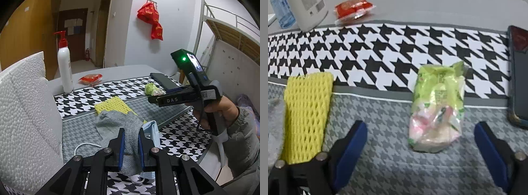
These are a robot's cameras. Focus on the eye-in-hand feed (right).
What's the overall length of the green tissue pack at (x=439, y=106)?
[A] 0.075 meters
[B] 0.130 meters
A
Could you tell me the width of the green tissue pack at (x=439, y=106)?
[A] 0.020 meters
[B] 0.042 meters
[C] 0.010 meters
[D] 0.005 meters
B
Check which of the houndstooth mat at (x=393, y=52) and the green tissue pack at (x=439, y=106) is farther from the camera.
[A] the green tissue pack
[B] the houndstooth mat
B
